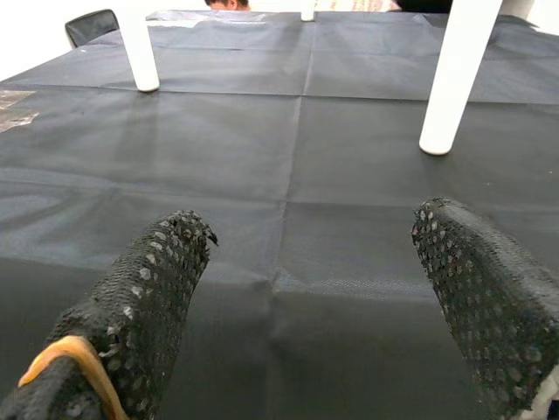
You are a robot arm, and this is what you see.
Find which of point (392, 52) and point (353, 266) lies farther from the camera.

point (392, 52)

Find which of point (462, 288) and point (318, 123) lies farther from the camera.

point (318, 123)

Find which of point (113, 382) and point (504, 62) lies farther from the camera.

point (504, 62)

